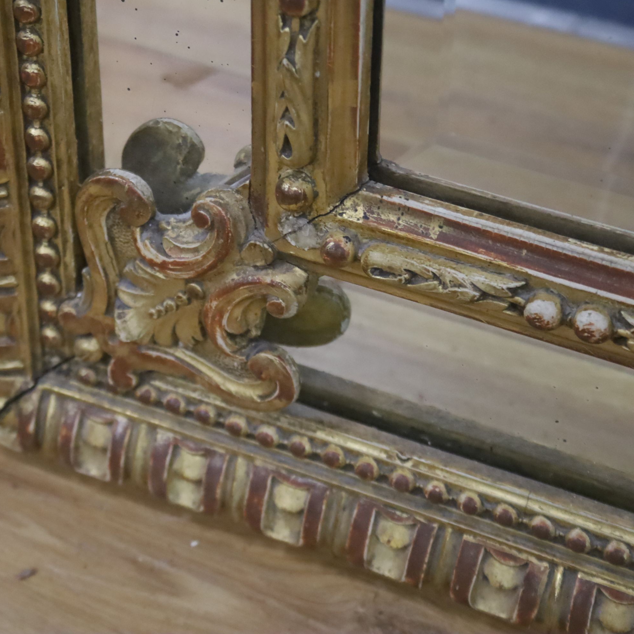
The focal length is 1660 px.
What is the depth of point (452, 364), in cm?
74.6
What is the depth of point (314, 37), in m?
0.65
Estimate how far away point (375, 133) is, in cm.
68.4
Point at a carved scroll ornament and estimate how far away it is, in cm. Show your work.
Location: (182, 293)
Edge pixels: (77, 212), (298, 381)
Size in the image = sqrt((298 - 77)**2 + (381 - 212)**2) = 278 px
Real size ~ 12.5 cm
Distance = focal length * real size / size in the image = 1660 * 12.5 / 278 = 74.6 cm
